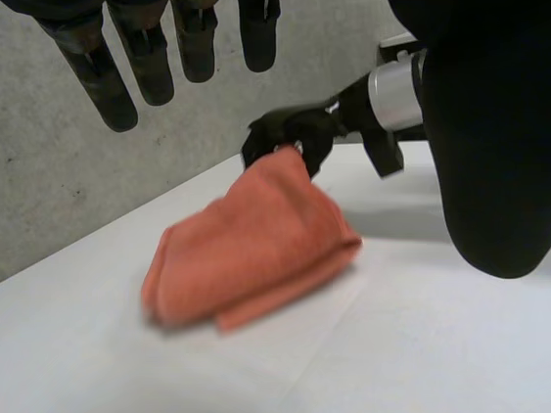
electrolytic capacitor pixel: no electrolytic capacitor in view
orange towel (x, y): [251, 247]
closer: the surface at [281, 226] or the surface at [383, 240]: surface at [281, 226]
